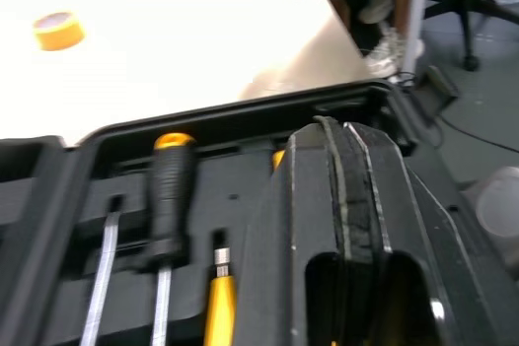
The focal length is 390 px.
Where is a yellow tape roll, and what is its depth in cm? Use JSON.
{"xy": [57, 31], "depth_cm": 40.2}
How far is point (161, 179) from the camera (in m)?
0.200
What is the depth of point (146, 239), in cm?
19.3
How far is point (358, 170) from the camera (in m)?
0.068
